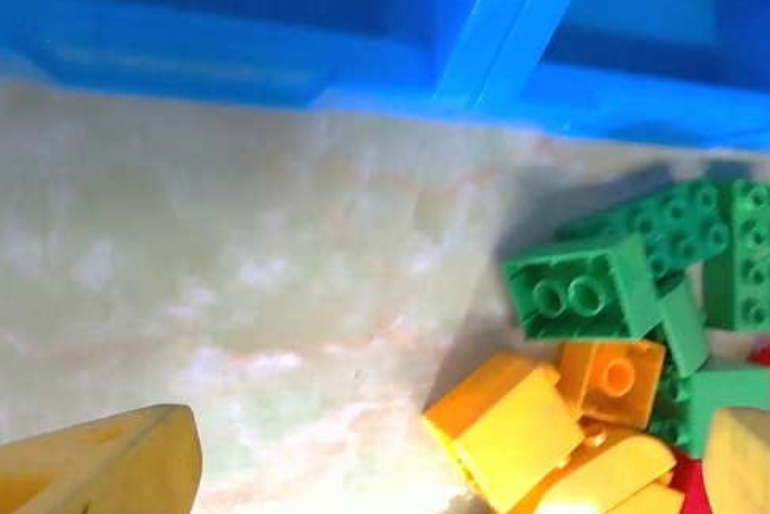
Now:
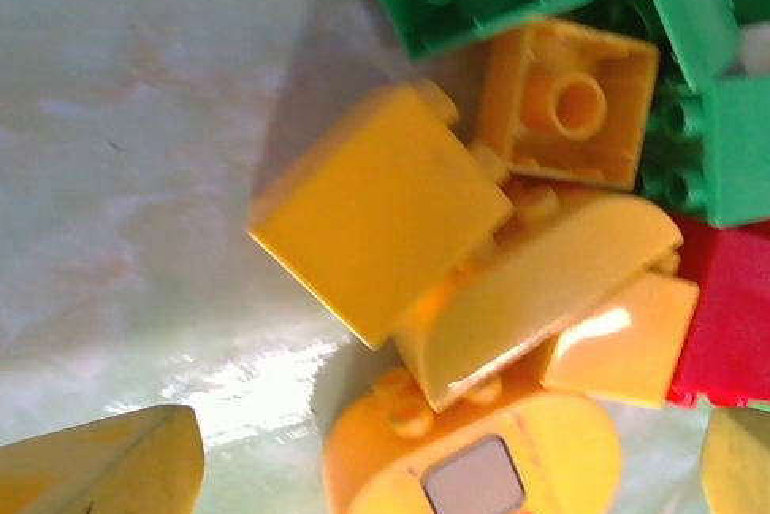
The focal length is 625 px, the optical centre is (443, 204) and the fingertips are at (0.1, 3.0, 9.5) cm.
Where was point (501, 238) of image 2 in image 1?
[573, 455]
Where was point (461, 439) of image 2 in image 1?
out of view
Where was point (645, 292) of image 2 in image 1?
[652, 495]
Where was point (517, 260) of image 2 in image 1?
[582, 470]
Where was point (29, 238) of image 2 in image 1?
[301, 424]
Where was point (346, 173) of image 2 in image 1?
[503, 413]
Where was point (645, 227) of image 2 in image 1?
[654, 455]
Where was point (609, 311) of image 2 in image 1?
[631, 505]
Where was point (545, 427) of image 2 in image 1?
out of view
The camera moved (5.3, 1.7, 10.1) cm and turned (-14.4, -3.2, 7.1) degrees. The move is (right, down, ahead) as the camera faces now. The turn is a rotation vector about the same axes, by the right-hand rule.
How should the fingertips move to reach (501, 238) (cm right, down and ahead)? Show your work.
Same point in image 1: (573, 455)
Lens distortion: small
Corrected for the turn = (573, 455) rotated by (14.4, 3.2, -7.1) degrees = (620, 270)
Disparity in x = 620 - 501 = 119 px
Pixels from centre = 620 - 443 = 177 px
Depth = (focal length * move right - pixels from centre * move ahead) / disparity = (625 * 5.3 - 177 * 10.1) / 119 = (3312.5 - 1787.7) / 119 = 1524.8 / 119 = 12.8 cm
Right of the camera = (x - centre x) * depth / focal length = (501 - 443) * 12.8 / 625 = 1.2 cm
Down from the camera = (y - centre y) * depth / focal length = (238 - 204) * 12.8 / 625 = 0.7 cm
Offset = (right, down, depth) - fingertips = (1.2, 0.7, 12.8) - (0.1, 3.0, 9.5) = (1.1, -2.3, 3.3) cm
Between the fingers? no
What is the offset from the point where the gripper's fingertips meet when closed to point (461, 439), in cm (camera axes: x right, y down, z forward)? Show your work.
Same point in image 1: out of view, so can't triangulate
Depth by eye ≈ 12.4 cm
Right of the camera = (x - centre x) * depth / focal length = (461 - 443) * 12.4 / 625 = 0.4 cm
Down from the camera = (y - centre y) * depth / focal length = (439 - 204) * 12.4 / 625 = 4.7 cm
Offset = (right, down, depth) - fingertips = (0.4, 4.7, 12.4) - (0.1, 3.0, 9.5) = (0.3, 1.7, 2.9) cm
Between the fingers? no
